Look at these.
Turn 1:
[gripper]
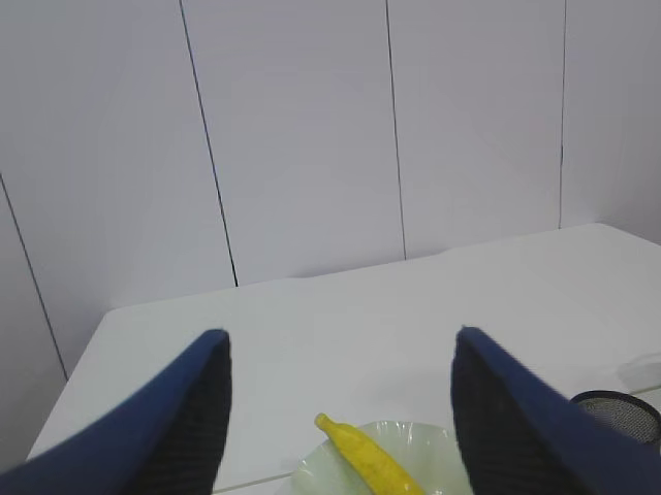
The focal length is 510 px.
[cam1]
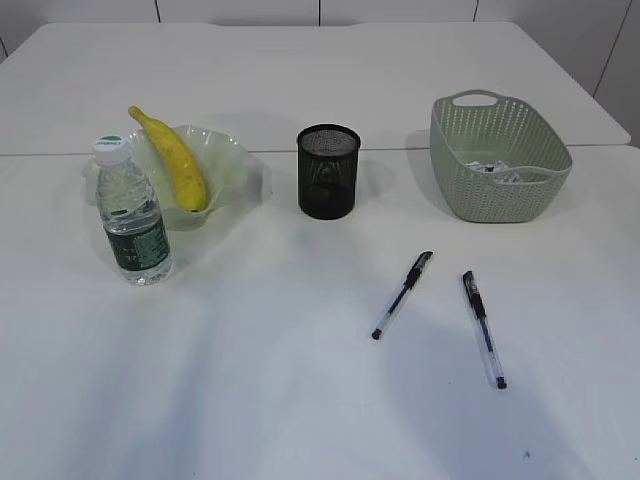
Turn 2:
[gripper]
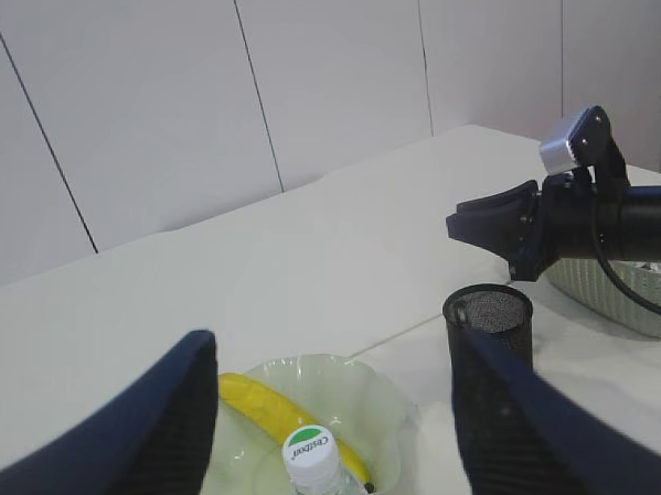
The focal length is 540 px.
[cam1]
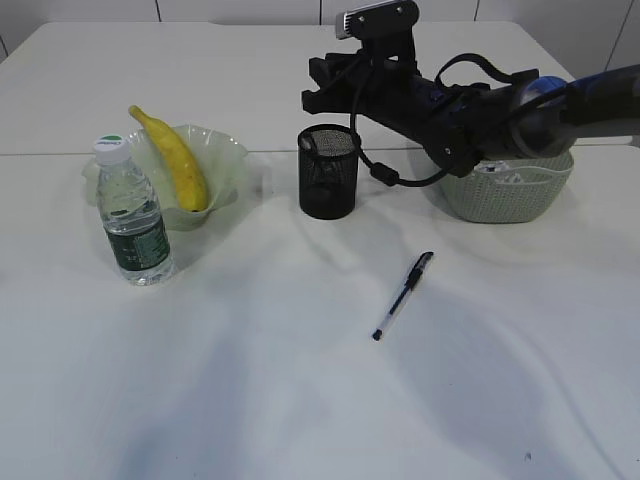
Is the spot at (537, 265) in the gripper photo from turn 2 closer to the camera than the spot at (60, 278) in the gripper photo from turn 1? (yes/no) Yes
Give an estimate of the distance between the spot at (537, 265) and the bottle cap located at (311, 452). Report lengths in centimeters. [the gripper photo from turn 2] 23.9
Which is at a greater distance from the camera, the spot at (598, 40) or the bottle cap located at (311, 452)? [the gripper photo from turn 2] spot at (598, 40)
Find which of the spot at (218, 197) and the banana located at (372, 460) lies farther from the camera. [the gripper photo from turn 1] spot at (218, 197)
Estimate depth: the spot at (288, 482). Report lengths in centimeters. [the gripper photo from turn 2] 51.4
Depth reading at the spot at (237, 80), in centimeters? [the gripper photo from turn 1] 100.0
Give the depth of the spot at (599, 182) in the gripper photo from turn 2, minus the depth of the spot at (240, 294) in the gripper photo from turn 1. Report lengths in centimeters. -66.2
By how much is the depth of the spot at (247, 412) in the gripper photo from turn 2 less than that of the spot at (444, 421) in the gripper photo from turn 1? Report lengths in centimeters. 11.1
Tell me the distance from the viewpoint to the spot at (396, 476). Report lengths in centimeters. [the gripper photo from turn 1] 52.4
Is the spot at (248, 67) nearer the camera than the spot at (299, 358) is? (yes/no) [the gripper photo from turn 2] No
